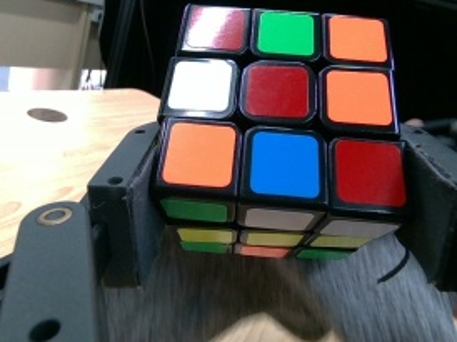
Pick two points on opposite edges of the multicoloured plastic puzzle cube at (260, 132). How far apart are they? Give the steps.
Actual span ~ 6.3 cm
Edge pixels: (162, 126), (400, 142)
Apparent span = sqrt((400 - 162)**2 + (142 - 126)**2) = 239 px
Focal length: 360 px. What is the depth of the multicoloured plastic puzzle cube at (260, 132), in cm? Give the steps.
Distance from the camera = focal length * actual span / apparent span = 360 * 6.3 / 239 = 9.5 cm
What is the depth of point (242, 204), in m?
0.088
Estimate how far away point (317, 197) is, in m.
0.087
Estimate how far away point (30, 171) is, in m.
0.347
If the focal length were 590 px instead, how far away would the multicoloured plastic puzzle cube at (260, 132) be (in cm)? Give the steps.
Distance from the camera = focal length * actual span / apparent span = 590 * 6.3 / 239 = 15.6 cm
